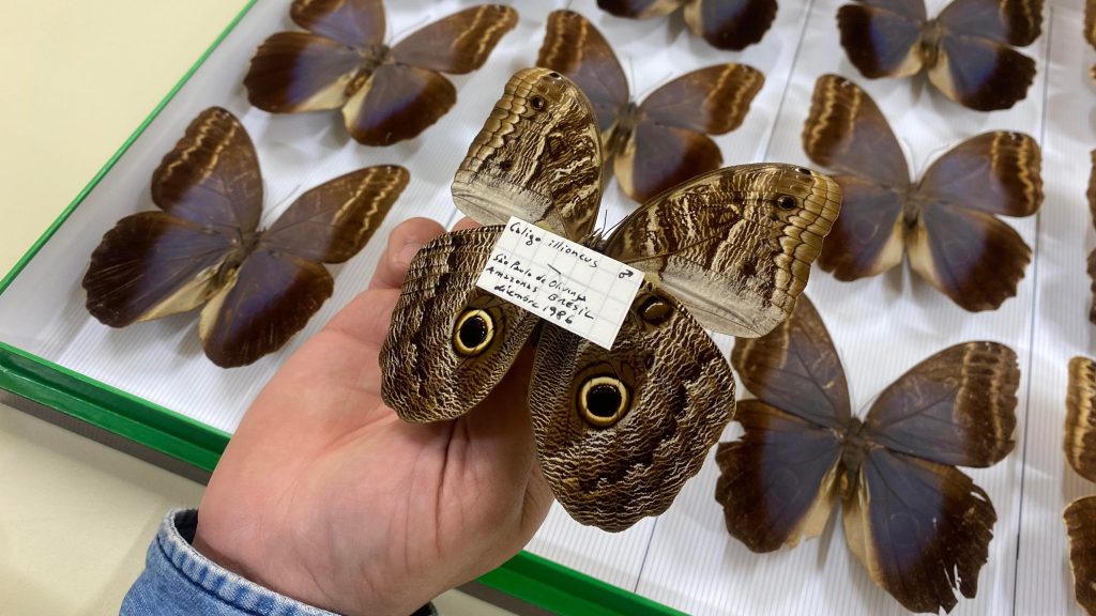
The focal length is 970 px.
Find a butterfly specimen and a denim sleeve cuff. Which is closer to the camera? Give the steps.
Butterfly specimen: pixel (659, 338), depth ≈ 25.1 cm
Denim sleeve cuff: pixel (198, 581), depth ≈ 30.4 cm
Comparison: 25.1 < 30.4
Closer to the camera: butterfly specimen
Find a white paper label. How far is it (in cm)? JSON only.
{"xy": [561, 280], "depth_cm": 25.2}
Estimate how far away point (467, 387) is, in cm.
26.3
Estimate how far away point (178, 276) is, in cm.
42.2
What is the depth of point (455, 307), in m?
0.261
